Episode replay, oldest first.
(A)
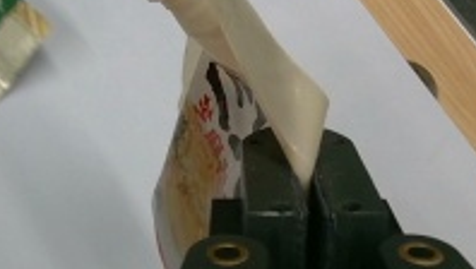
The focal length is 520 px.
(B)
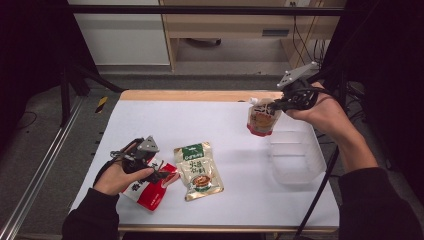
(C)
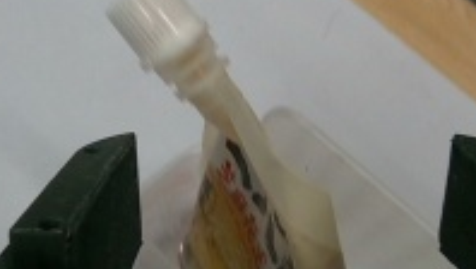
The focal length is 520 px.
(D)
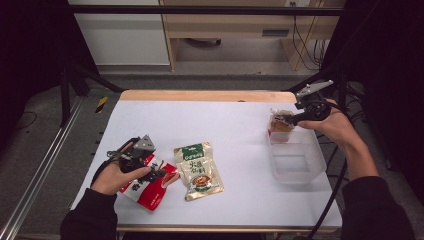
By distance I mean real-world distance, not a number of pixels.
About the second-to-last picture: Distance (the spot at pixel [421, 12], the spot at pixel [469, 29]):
3.7 centimeters
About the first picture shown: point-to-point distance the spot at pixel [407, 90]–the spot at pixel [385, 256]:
35.3 centimeters
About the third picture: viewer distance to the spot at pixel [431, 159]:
29.8 centimeters
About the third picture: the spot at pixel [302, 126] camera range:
19.6 centimeters
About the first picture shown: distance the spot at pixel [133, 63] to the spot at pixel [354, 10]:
18.3 centimeters
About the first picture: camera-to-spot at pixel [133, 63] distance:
36.4 centimeters
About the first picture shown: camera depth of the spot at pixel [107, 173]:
33.2 centimeters
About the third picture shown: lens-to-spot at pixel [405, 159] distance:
29.5 centimeters
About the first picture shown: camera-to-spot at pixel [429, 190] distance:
37.3 centimeters
